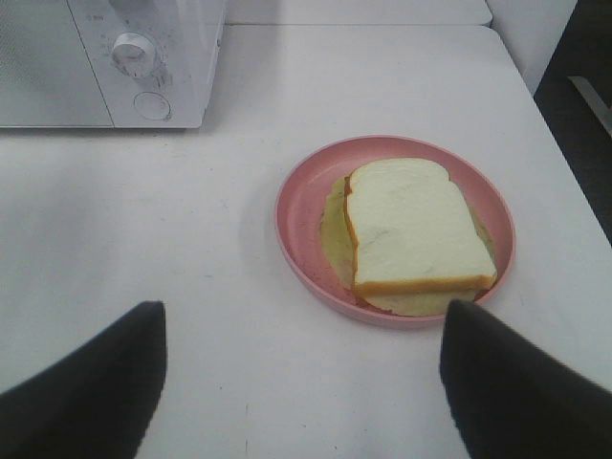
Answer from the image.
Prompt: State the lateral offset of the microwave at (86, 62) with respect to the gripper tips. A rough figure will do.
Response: 8 inches left

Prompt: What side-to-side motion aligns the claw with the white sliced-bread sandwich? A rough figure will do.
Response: 4 inches right

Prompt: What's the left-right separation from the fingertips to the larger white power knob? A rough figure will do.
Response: 6 inches left

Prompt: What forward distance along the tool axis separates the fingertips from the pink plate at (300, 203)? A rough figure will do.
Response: about 13 inches

